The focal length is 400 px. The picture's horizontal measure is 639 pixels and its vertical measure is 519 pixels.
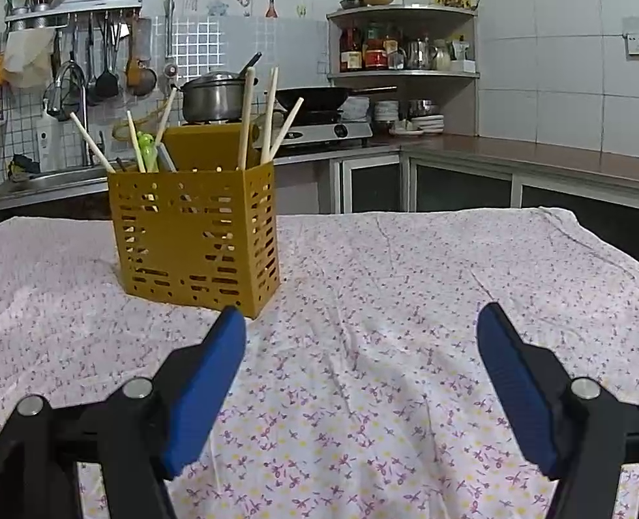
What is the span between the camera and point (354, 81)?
6.317ft

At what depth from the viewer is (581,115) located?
133.1 centimetres

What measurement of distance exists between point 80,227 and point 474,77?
1813 mm

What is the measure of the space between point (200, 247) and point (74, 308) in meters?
0.16

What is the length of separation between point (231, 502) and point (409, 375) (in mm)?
148

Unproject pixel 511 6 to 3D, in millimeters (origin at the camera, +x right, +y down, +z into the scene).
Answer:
(879, -1151, 1426)

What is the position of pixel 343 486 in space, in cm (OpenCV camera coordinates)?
(0.9, 12.0, 18.7)

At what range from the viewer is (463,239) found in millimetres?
509

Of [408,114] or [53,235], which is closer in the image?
[53,235]

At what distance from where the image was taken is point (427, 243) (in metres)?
0.51

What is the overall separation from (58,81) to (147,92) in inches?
18.30

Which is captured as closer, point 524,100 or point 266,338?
point 266,338

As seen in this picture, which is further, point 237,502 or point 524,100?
point 524,100

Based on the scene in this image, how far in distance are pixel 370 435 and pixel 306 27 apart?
1.97 m

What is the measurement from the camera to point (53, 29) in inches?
42.40

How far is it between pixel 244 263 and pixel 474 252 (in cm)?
28.0

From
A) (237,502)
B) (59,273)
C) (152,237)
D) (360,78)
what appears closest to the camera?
(237,502)

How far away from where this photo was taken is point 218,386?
0.314ft

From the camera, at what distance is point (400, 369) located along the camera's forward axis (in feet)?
0.91

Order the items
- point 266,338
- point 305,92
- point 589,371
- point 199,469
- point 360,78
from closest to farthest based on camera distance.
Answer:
1. point 199,469
2. point 589,371
3. point 266,338
4. point 305,92
5. point 360,78

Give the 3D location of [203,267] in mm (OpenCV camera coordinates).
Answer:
(-105, 9, 356)

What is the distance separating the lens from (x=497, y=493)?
165mm

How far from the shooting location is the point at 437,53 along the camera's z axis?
1.67m
